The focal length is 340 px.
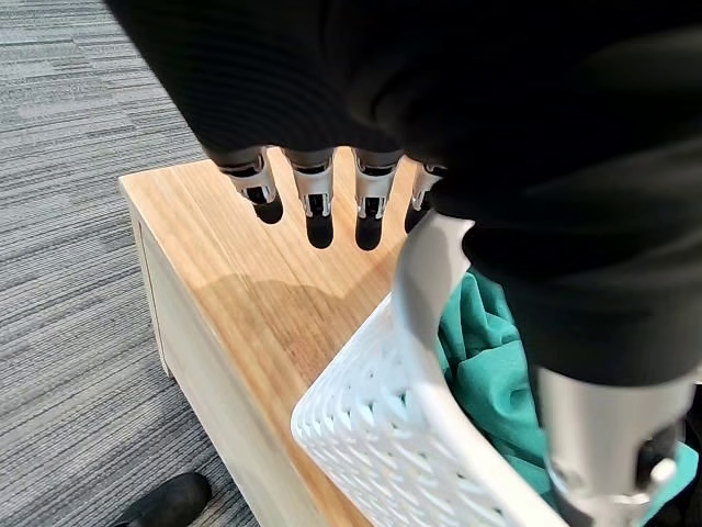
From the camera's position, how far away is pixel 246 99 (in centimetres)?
7.2

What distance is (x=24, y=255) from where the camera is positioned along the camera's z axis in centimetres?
61.3

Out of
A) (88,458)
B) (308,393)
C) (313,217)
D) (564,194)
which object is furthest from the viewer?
(88,458)

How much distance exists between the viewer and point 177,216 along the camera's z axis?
0.826 feet

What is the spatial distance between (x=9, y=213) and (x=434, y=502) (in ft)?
2.911

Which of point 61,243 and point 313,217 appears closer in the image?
point 313,217

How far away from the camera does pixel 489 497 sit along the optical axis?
0.323ft

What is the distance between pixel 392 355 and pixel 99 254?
74.4 cm

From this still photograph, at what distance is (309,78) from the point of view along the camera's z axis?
65 millimetres

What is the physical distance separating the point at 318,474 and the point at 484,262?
20.3cm

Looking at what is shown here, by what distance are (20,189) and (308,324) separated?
0.793 metres

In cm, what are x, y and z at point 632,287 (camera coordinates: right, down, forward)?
(4.2, 0.0, 5.2)

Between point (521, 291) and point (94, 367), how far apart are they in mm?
681

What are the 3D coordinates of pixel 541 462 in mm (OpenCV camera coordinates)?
(88, 86, 165)

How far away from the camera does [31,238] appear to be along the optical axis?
2.078 feet

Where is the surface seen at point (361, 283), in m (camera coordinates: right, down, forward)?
(0.003, 0.000, 0.281)

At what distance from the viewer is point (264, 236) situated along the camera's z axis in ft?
0.881

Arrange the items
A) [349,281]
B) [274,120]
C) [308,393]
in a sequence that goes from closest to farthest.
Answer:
[274,120] → [308,393] → [349,281]

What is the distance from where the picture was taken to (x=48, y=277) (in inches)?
23.91

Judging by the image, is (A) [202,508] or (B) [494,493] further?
(A) [202,508]

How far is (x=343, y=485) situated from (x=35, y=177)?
88.5 cm

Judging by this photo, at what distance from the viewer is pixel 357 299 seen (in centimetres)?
27.4

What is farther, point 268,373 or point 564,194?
point 268,373
